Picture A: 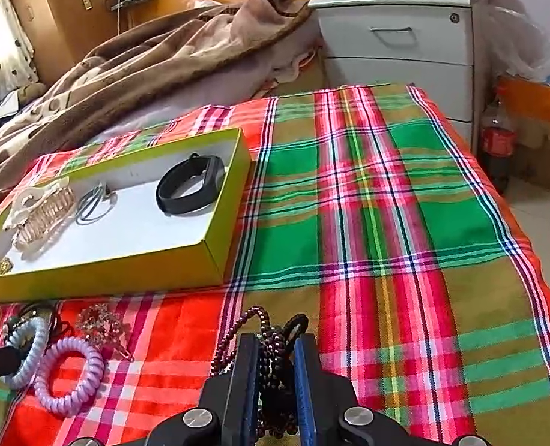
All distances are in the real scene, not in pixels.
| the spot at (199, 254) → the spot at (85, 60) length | 1.495 meters. |
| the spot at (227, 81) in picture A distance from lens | 0.739 meters. |
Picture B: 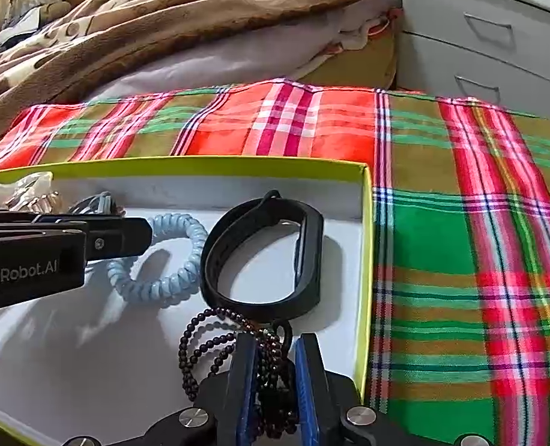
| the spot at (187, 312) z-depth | 0.158 meters. |
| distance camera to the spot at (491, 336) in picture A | 0.145 meters. |
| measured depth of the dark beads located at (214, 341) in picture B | 0.141 meters. |
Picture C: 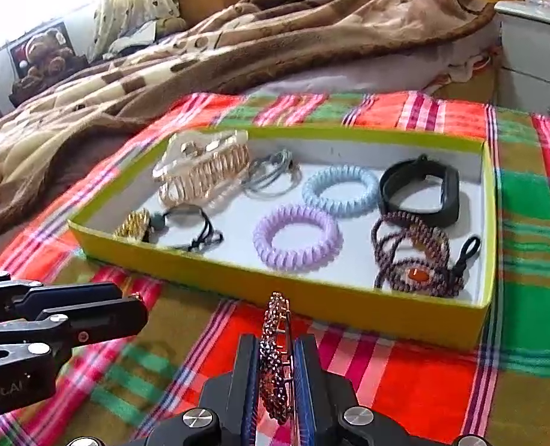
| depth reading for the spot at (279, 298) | 0.141 meters. |
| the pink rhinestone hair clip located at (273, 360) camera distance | 0.113 meters. |
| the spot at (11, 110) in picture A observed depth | 1.895 meters. |
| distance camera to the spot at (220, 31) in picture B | 0.504 meters. |
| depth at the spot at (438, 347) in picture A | 0.150 meters. |
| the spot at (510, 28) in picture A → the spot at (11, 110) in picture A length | 2.629 meters. |
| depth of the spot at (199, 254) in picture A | 0.197 meters. |
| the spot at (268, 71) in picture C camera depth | 0.590 meters. |
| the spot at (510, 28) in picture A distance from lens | 0.782 meters. |
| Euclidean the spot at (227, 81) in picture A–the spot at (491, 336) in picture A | 0.719 meters. |
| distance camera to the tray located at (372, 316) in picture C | 0.159 meters. |
